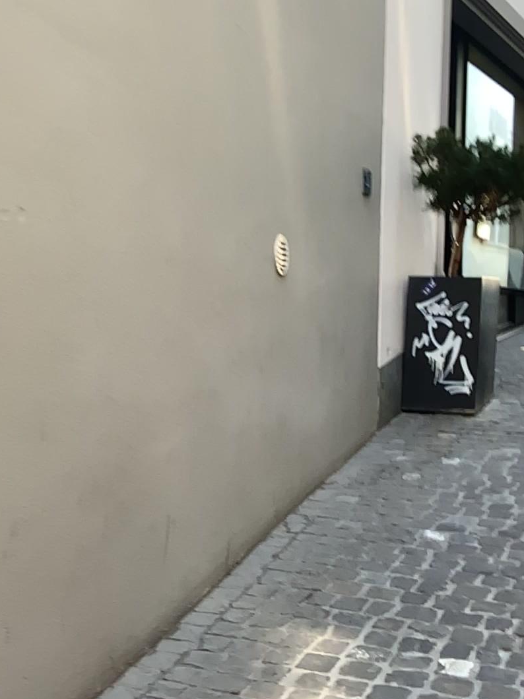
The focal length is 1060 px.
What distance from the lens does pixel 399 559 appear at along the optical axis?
353 cm

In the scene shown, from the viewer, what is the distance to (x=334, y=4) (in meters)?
4.75

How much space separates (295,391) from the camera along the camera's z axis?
13.6 ft

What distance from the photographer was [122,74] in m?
2.67

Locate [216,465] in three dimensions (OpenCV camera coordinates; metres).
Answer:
(-0.15, 0.37, 3.36)

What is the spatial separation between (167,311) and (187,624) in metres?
0.91

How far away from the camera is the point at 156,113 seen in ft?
9.45

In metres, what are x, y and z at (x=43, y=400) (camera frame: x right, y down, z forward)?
(-0.49, 0.11, 2.33)

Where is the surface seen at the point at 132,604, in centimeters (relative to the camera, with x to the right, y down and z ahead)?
(-35, 68, 280)

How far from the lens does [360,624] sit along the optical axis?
3.00 metres

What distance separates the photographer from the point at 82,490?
252 centimetres

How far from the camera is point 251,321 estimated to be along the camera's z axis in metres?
3.64

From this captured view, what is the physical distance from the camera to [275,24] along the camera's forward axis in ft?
12.5
